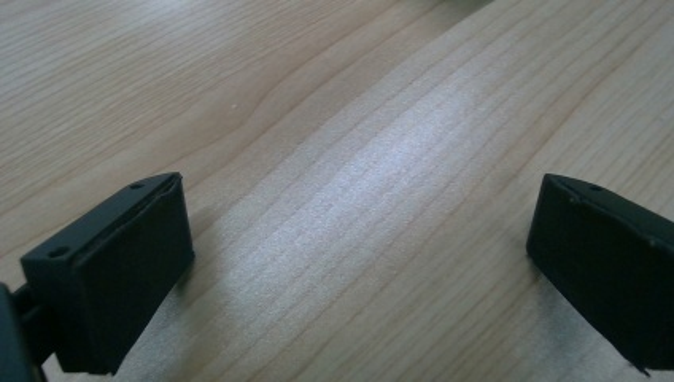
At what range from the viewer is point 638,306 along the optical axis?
6.0cm

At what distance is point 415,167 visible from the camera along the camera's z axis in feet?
0.35

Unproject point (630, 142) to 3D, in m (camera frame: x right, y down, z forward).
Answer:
(0.096, -0.016, 0.112)

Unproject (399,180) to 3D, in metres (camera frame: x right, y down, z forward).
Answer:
(0.019, -0.003, 0.105)

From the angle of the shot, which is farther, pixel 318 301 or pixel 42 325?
pixel 318 301

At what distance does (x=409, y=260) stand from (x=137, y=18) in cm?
13.2

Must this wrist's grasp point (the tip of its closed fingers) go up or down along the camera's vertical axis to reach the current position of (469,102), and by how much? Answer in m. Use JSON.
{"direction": "up", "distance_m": 0.025}

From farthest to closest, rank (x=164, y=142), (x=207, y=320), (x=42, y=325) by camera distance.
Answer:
(x=164, y=142) > (x=207, y=320) > (x=42, y=325)

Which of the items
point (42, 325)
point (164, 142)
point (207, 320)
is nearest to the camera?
point (42, 325)

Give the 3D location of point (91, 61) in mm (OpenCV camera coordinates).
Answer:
(-87, -46, 121)

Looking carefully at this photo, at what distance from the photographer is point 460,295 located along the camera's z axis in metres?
0.09

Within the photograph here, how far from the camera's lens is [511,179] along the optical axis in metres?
0.11

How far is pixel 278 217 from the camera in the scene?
0.10 metres

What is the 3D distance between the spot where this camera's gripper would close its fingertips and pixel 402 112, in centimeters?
2.8

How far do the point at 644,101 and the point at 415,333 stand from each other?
113 mm

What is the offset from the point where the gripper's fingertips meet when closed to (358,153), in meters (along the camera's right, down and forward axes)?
(0.002, -0.007, 0.001)

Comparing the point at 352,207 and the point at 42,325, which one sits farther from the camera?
the point at 352,207

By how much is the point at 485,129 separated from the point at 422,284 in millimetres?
55

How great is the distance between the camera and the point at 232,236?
0.10m

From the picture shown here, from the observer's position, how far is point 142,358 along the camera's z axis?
3.35 inches

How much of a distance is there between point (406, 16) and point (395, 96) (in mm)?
38

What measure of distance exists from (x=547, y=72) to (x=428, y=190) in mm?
66

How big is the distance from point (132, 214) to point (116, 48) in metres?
0.09

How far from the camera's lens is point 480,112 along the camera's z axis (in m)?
0.12

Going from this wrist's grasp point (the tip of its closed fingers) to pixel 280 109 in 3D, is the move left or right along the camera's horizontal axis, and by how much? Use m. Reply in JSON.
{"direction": "left", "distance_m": 0.023}

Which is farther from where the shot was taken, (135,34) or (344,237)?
(135,34)

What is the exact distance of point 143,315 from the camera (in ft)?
0.22
